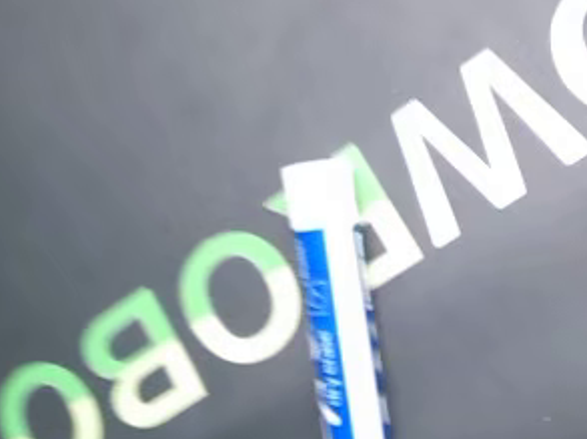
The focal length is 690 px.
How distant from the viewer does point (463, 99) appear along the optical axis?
0.186 m

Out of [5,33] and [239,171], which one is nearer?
[239,171]

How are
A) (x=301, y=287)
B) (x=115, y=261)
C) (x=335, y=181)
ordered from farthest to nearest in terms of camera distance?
(x=115, y=261)
(x=301, y=287)
(x=335, y=181)

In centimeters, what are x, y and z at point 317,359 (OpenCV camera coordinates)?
(0.7, 3.8, 19.2)

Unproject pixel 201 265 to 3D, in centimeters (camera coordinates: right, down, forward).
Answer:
(-2.8, 1.4, 22.5)

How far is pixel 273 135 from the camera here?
212 mm

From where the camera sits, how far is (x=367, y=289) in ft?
0.631

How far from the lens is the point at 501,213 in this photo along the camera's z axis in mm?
184

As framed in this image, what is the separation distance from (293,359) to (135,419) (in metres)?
0.060

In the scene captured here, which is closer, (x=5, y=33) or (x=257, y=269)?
(x=257, y=269)

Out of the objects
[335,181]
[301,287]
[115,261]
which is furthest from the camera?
[115,261]

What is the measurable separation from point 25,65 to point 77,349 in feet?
0.312

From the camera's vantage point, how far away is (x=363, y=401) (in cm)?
18.7

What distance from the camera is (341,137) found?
202 millimetres

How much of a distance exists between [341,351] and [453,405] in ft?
0.122

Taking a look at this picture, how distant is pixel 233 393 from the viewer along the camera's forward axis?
0.730 ft

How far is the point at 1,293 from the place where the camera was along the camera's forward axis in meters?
0.258

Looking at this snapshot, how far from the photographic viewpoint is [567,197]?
0.577ft

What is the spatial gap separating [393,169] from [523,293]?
5.1cm

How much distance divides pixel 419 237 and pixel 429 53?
0.052m

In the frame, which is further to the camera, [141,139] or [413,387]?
[141,139]

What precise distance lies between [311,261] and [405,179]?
3.5 cm

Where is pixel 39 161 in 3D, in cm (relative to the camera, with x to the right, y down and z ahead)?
(-8.2, -1.9, 24.8)
